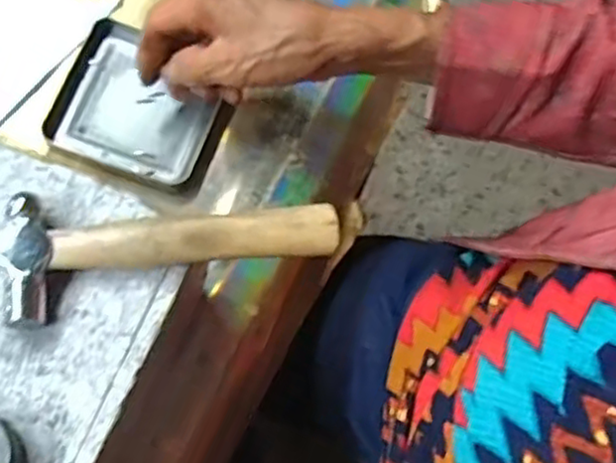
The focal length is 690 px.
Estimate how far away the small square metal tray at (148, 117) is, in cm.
43.6
